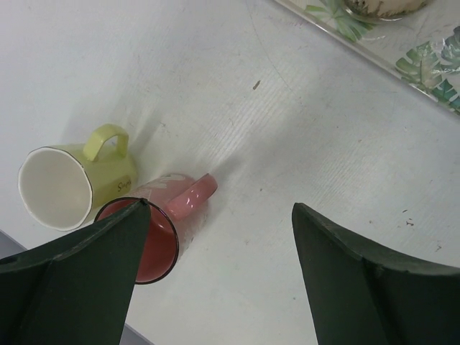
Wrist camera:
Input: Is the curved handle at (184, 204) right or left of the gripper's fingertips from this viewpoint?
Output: left
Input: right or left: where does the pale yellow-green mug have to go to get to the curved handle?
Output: right
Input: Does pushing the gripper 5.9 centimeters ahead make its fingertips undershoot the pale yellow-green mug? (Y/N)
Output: Y
